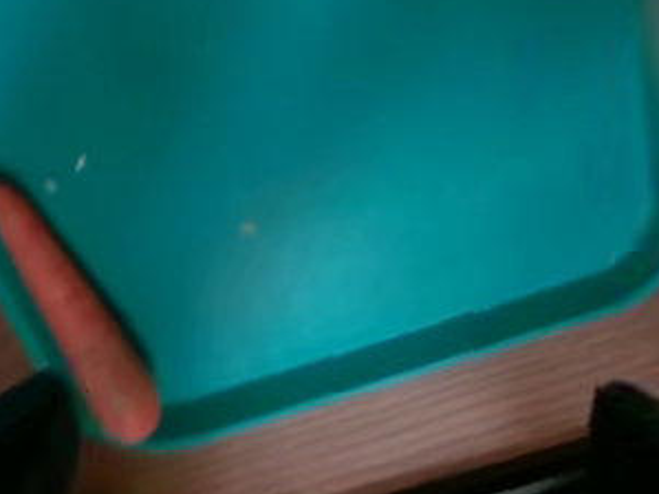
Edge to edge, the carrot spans 2.2 cm.
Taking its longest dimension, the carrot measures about 12.5 cm.
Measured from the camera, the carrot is 30.0 cm away.
